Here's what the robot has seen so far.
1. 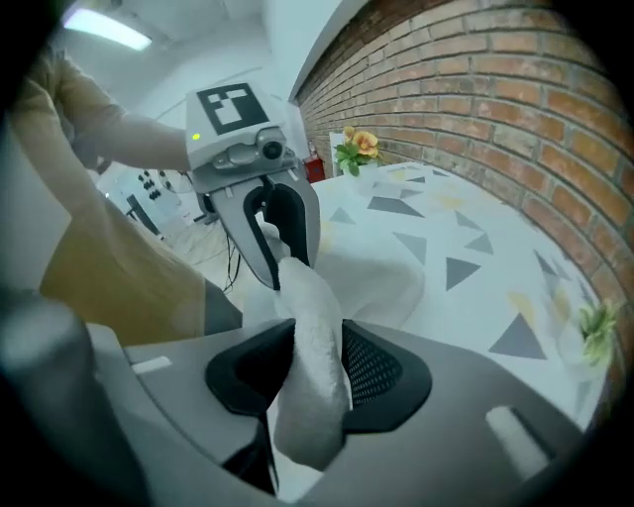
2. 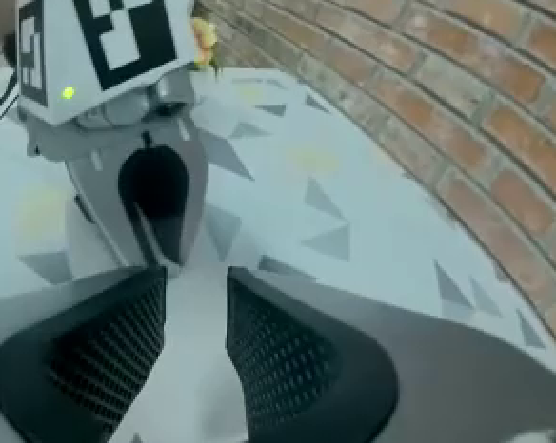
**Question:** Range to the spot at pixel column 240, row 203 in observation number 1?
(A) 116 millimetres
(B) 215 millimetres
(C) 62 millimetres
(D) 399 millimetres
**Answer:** (A) 116 millimetres

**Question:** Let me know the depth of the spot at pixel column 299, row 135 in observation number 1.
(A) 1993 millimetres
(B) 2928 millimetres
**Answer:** (A) 1993 millimetres

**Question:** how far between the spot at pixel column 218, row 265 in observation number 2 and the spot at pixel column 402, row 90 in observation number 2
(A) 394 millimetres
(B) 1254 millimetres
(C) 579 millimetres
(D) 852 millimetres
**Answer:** (A) 394 millimetres

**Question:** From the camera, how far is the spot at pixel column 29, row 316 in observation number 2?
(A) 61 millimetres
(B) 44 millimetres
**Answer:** (A) 61 millimetres

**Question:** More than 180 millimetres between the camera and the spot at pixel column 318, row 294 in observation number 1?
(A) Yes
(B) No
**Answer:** (B) No

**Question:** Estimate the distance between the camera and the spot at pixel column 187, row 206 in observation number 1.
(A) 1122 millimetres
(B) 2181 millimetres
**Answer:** (B) 2181 millimetres

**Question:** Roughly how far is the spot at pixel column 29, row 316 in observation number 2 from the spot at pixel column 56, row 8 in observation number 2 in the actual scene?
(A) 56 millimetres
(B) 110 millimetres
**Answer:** (B) 110 millimetres

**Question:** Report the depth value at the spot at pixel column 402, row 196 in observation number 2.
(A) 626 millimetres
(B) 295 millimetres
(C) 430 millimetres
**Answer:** (C) 430 millimetres

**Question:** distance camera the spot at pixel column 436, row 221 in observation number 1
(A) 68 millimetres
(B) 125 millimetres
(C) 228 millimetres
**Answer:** (C) 228 millimetres

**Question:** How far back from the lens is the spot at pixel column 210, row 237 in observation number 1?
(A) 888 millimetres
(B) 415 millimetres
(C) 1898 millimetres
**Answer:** (C) 1898 millimetres

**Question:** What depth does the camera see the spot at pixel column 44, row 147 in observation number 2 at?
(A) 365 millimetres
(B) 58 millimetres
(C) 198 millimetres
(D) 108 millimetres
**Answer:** (D) 108 millimetres

